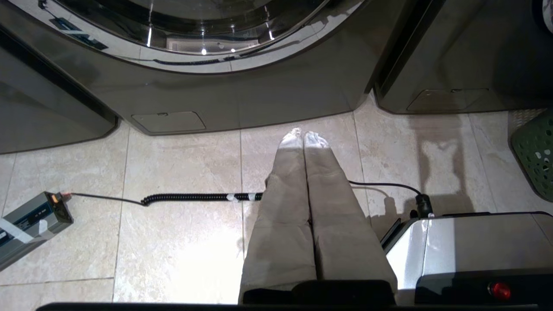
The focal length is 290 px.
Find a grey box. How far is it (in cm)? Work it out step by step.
Location: (30, 220)
Opposite edges: (18, 206), (42, 243)
Apparent size = √((42 - 18)² + (243 - 206)²) = 44 px
Physical size ≈ 11.4 cm
Distance = focal length · physical size / apparent size = 290 · 11.4 / 44 = 75.1 cm
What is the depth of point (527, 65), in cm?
59.6
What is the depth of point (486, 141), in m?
0.797
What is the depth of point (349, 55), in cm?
56.8
